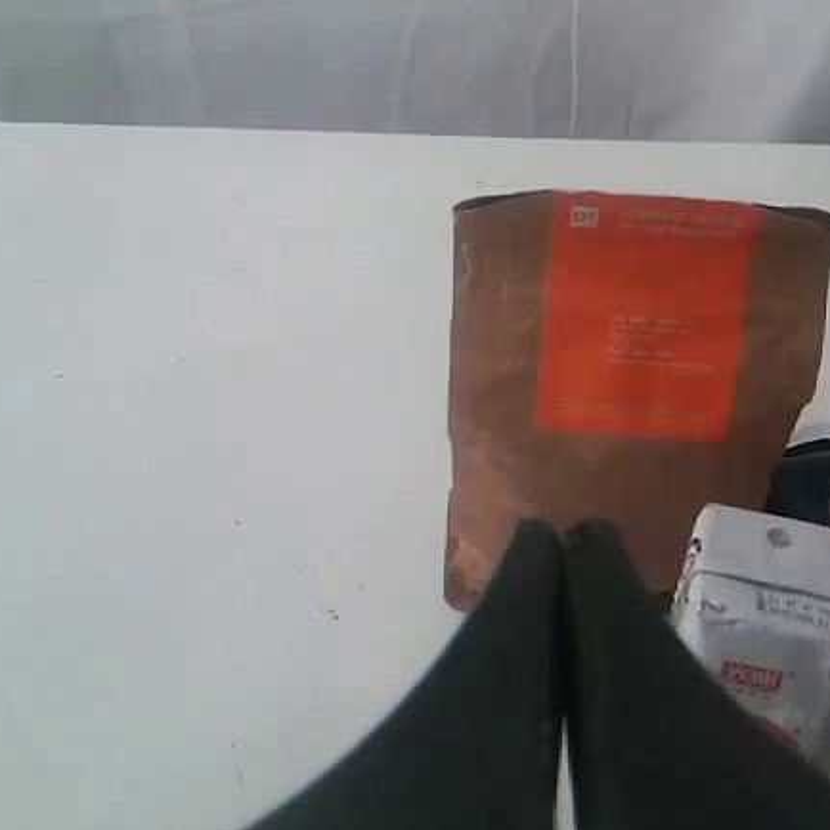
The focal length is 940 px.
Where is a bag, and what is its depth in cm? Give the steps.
Position in the image: (635, 333)
Endpoints: (451, 397), (800, 410)
Size in pixels = √((800 − 451)² + (410 − 397)²) = 349 px
Real size ≈ 11.8 cm
Depth = focal length × real size ÷ size in pixels = 940 × 11.8 ÷ 349 = 31.8 cm
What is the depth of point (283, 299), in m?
0.540
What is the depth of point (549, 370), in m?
0.308
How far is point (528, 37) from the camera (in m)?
0.751
